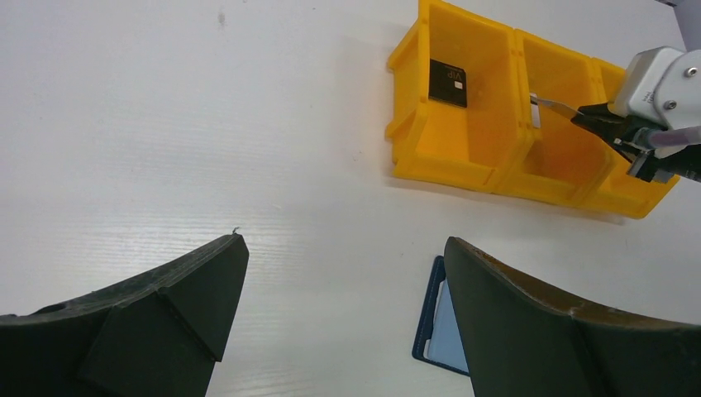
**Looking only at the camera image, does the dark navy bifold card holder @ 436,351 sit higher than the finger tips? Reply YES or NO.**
NO

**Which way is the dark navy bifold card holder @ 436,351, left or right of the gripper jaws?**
right

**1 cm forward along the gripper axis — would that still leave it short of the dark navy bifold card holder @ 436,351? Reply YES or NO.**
YES

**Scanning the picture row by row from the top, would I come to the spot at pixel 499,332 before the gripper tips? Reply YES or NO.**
NO

